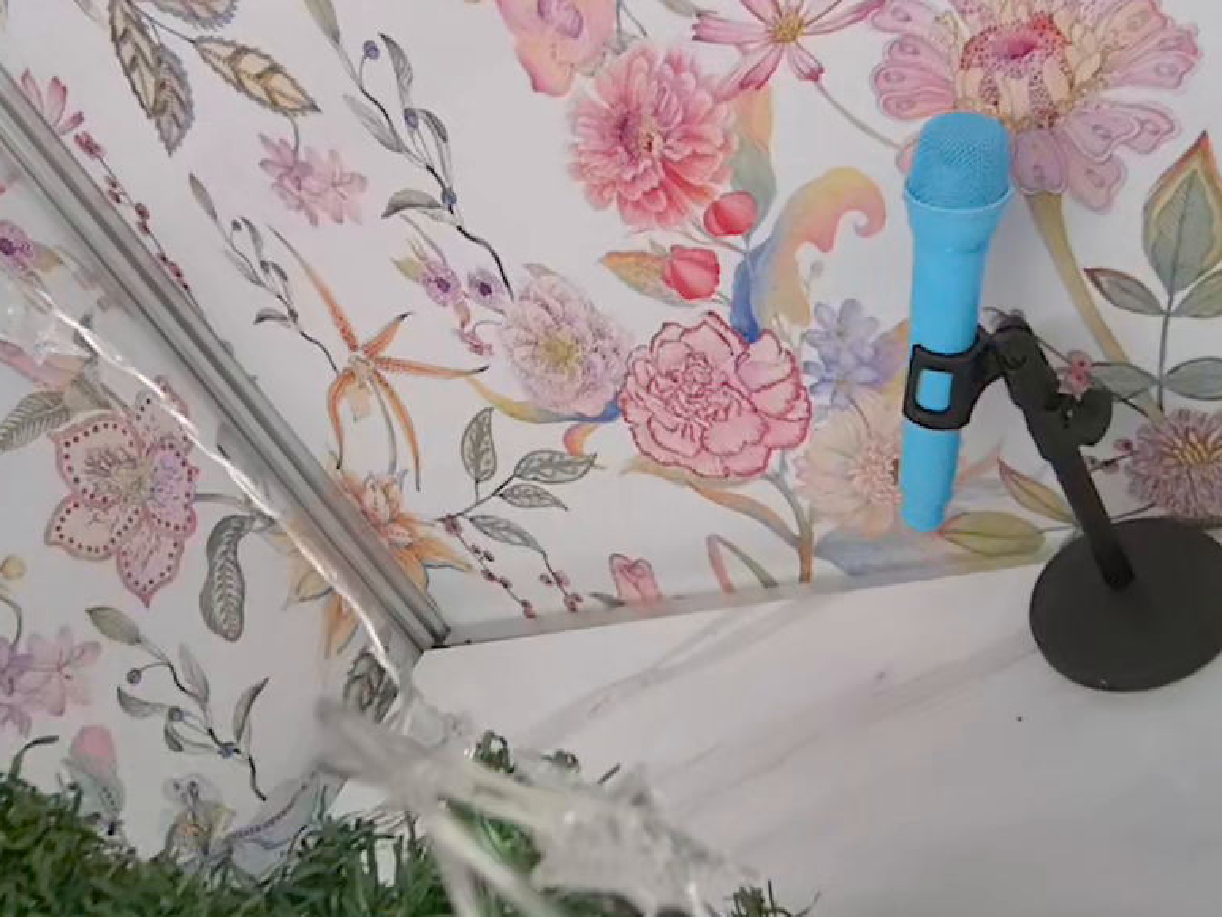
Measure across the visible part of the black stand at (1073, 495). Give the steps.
Physical size ≈ 20.1 cm
Opposite edges: (982, 336), (1178, 678)
Size in pixels = sqrt((1178 - 982)^2 + (678 - 336)^2) = 394 px
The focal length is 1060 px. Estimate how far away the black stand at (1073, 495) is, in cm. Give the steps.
Depth = focal length * physical size / size in pixels = 1060 * 20.1 / 394 = 54.1 cm
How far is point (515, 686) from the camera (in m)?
0.903
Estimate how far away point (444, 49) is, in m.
0.669
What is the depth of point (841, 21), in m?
0.556
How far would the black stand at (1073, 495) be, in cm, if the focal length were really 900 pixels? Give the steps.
Depth = focal length * physical size / size in pixels = 900 * 20.1 / 394 = 45.9 cm
